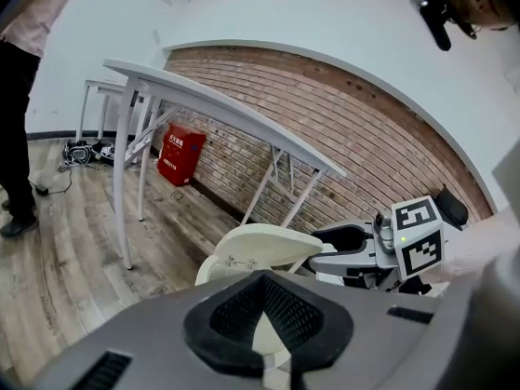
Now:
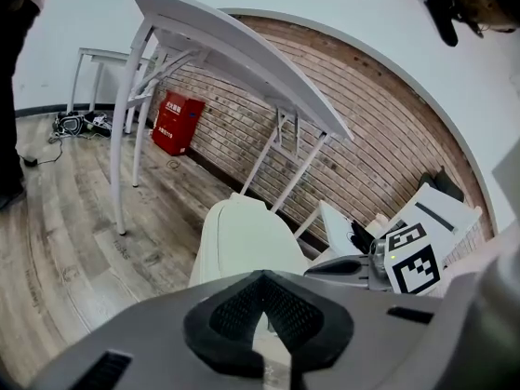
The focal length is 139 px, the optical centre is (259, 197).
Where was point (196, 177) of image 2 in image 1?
[199, 208]
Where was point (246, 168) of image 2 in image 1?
[246, 199]
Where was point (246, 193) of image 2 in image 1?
[248, 222]
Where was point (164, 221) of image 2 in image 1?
[167, 255]
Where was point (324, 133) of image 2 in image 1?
[316, 170]
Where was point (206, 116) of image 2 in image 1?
[208, 148]
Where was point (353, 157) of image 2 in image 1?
[350, 185]
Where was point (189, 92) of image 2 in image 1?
[191, 124]
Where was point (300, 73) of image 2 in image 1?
[280, 130]
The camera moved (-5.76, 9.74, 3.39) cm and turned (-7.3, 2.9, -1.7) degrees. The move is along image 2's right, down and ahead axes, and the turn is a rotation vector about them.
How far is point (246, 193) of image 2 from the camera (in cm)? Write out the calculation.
Same point in image 1: (248, 222)
Lens distortion: small
With the camera's turn undone = (248, 222) rotated by (7.3, -2.9, 1.7) degrees = (241, 204)
Parallax in y = 204 - 193 = 11 px
Pixels from centre = 204 - 197 = 7 px
Depth = (focal length * move down - pixels from centre * move ahead) / parallax = (139 * 9.74 - 7 * 3.39) / 11 = (1353.86 - 23.73) / 11 = 1330.13 / 11 = 120.9 cm
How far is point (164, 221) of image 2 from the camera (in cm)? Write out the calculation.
Same point in image 1: (167, 255)
Lens distortion: too large to triangulate
Depth by eye: about 61.8 cm
